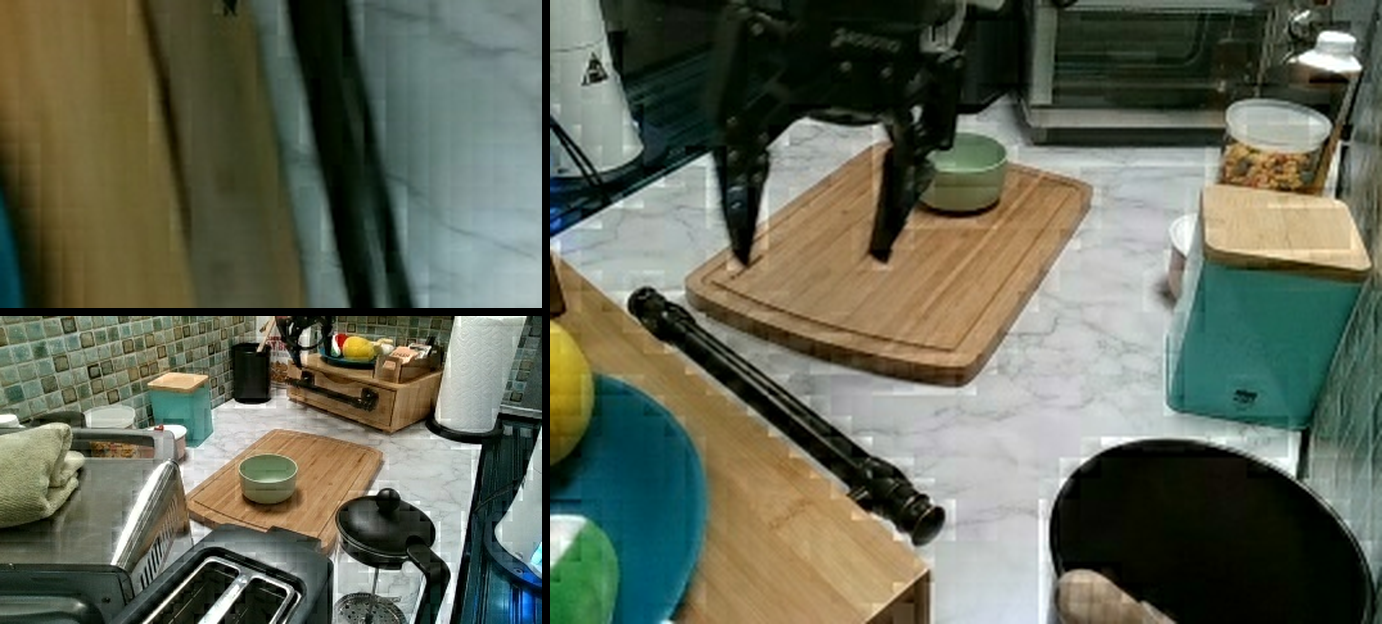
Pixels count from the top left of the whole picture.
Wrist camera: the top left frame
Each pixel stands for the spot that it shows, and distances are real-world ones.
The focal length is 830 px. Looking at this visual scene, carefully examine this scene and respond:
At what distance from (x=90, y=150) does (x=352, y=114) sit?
81mm

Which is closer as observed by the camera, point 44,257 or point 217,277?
point 44,257

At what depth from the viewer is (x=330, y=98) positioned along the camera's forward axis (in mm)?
264

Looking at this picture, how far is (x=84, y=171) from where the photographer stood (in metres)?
0.24

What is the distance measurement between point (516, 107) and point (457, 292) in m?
0.08

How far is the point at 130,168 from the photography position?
0.24 meters

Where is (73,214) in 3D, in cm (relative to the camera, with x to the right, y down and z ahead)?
(-5.7, 1.8, 24.3)

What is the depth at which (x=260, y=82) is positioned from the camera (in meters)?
0.36

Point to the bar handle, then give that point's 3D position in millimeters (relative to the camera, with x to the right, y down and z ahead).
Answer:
[341, 174], at (22, 6, 262)

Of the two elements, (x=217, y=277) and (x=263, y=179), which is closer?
(x=217, y=277)

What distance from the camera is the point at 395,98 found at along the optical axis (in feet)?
1.15

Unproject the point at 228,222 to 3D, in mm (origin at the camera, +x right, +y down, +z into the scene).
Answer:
(-15, 24, 291)

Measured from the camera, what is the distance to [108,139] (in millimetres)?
242

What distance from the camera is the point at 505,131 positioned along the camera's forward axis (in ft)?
1.11

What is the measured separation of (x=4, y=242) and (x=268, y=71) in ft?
0.56

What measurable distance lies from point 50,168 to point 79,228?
2.0 centimetres

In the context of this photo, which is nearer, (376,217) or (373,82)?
(376,217)

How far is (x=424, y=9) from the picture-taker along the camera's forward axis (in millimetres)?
351
